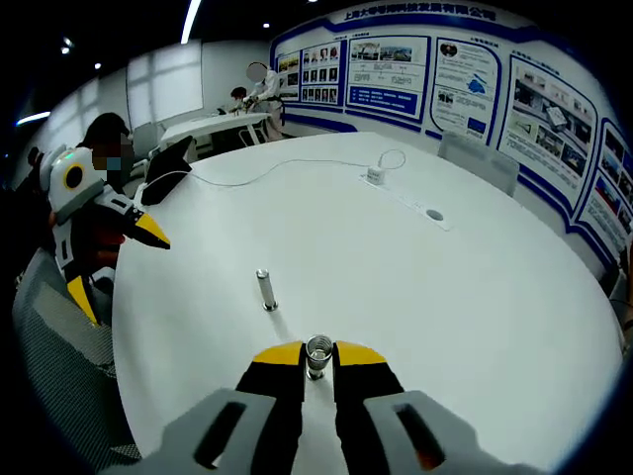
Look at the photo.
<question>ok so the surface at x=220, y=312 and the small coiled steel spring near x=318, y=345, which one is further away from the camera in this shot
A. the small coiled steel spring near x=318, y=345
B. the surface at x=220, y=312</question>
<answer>B</answer>
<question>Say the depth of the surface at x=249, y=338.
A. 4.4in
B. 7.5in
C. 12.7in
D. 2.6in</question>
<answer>B</answer>
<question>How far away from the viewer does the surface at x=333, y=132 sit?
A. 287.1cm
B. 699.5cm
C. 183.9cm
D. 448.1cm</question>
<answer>A</answer>
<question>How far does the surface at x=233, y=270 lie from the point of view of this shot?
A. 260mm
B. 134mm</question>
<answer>A</answer>
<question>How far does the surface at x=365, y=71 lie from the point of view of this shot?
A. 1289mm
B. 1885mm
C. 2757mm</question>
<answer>B</answer>
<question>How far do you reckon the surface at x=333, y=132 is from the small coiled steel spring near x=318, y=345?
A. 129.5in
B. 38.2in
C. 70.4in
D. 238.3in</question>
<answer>A</answer>
